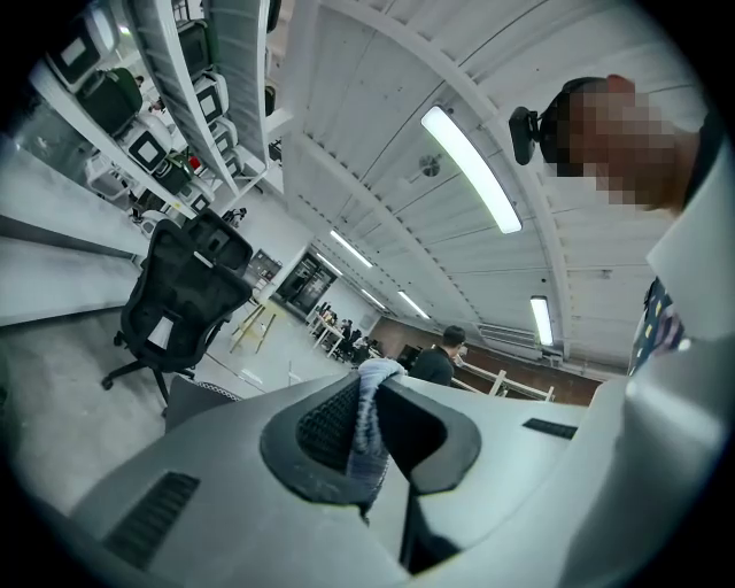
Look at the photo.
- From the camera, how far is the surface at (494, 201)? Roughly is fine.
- 114 centimetres
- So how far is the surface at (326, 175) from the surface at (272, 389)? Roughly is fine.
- 343 centimetres
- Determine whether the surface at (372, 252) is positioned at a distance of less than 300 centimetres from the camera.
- No
